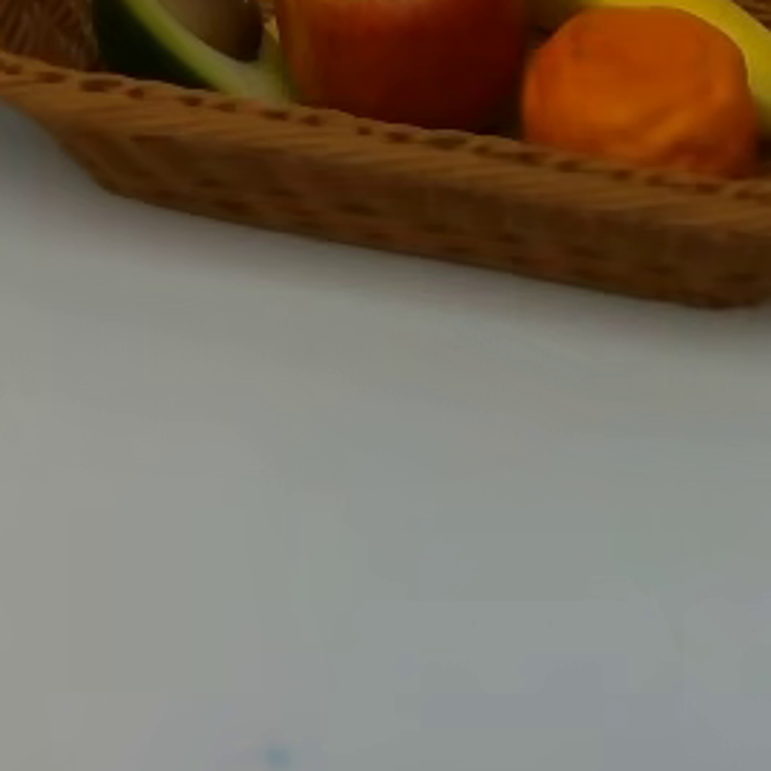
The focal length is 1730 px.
I need the width of the orange. Measure in m. Roughly is fine. Return JSON.

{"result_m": 0.07}

